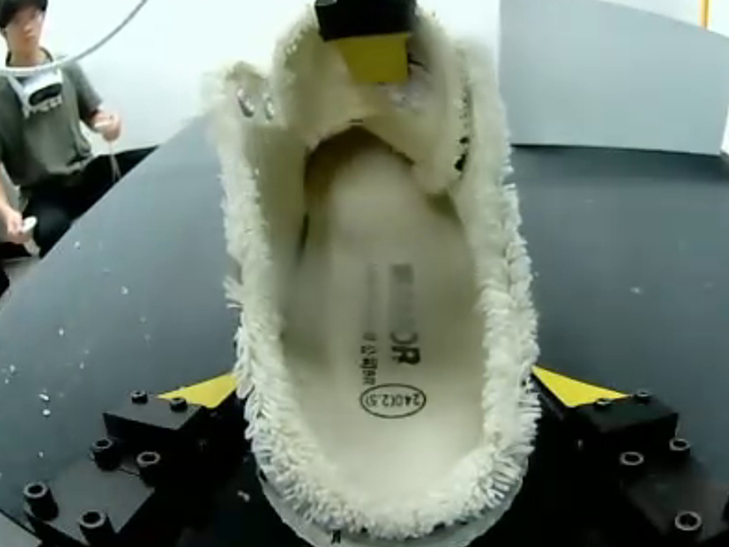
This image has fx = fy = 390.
depth of the point at (x=164, y=317)
about 16.8 cm
Give me the range from the camera to the point at (x=69, y=363).
about 14.3 cm
distance from camera to the point at (x=419, y=306)?
about 12.4 cm
Please give distance of the point at (x=214, y=213) from the point at (x=419, y=306).
about 18.0 cm
Can you tell if the point at (x=214, y=213) is more than 10 cm away from the camera?
yes
What's the camera's distance to the point at (x=350, y=309)?
about 12.7 cm
